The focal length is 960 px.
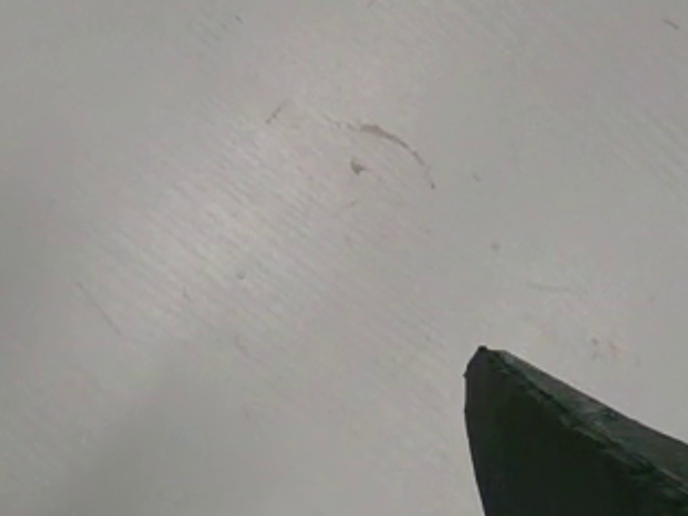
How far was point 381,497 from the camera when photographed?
0.355m

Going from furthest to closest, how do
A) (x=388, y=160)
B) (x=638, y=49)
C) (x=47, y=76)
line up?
(x=638, y=49)
(x=388, y=160)
(x=47, y=76)

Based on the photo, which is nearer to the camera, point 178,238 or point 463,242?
point 178,238

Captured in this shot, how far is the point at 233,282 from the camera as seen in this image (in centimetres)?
34.4

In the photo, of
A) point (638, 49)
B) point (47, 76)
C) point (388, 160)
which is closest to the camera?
point (47, 76)

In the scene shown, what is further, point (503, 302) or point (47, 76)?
point (503, 302)

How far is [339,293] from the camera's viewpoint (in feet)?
1.162

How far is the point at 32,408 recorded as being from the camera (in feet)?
1.056

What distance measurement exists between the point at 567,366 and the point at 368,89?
0.419 ft

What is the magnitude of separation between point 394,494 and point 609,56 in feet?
0.612

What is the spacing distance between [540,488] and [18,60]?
26.5 centimetres

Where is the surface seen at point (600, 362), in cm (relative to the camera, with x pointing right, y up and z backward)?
(9.5, -3.9, -38.1)

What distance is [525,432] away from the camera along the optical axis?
0.127 metres

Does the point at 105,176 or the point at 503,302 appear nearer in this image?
the point at 105,176

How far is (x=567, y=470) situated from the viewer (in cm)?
11.4

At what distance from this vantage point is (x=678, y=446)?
107 mm

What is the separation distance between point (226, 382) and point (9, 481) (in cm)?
8.3

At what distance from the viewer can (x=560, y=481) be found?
0.380 ft

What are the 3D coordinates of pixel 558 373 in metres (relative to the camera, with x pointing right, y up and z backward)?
(0.078, -0.043, -0.376)

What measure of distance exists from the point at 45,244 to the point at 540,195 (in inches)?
7.31

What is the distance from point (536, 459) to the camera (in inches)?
4.86

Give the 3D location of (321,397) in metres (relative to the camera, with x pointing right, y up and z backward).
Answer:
(-0.009, -0.050, -0.350)

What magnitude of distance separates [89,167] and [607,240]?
19.7 centimetres
